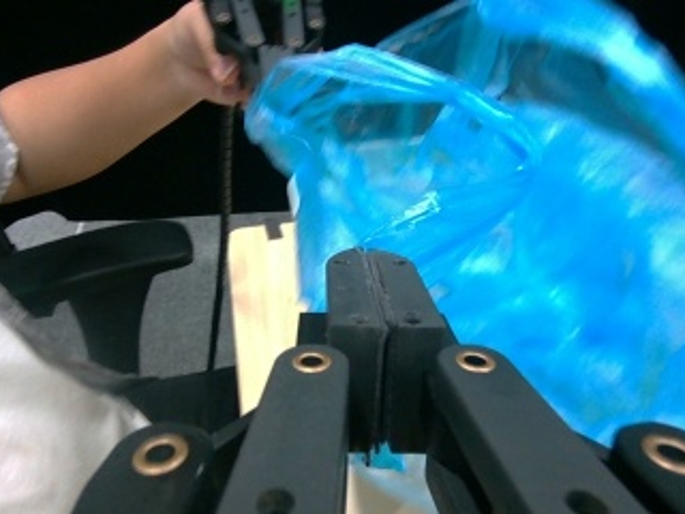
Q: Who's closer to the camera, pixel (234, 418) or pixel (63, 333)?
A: pixel (234, 418)
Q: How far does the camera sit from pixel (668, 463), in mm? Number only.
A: 58
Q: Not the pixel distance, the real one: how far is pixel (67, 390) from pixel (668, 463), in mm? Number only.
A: 394
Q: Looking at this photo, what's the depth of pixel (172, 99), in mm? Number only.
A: 379
